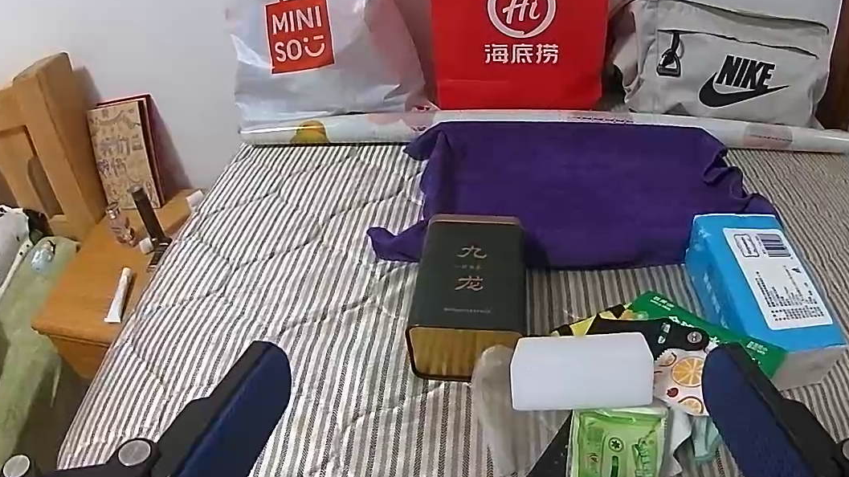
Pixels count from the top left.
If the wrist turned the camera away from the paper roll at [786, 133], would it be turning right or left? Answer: left
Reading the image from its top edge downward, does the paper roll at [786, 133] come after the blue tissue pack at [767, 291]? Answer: no
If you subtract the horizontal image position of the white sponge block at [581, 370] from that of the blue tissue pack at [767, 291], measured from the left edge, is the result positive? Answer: yes
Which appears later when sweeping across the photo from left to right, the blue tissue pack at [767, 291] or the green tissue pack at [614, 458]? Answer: the blue tissue pack
